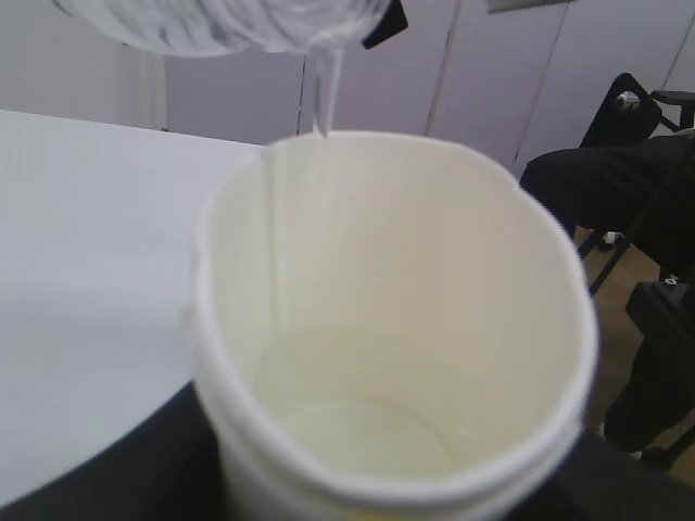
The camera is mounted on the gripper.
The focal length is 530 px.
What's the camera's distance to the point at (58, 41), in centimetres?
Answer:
90.6 cm
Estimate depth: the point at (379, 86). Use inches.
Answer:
62.7 in
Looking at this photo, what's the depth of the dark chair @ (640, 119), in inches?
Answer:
53.9 in
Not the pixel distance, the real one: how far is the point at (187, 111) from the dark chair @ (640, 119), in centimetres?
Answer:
120.4 cm
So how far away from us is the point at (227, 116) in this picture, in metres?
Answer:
1.540 m
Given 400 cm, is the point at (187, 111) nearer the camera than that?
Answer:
yep
